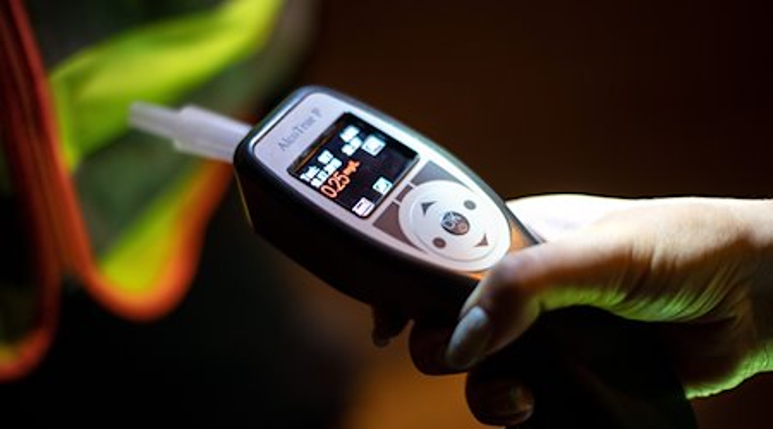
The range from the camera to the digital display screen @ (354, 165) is 0.422 m.
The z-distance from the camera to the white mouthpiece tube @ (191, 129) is 0.448 m.
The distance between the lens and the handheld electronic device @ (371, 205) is 0.410 m.
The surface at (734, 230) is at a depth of 0.417 m.
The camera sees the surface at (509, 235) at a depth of 0.413 m.
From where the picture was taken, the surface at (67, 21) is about 0.462 m away.
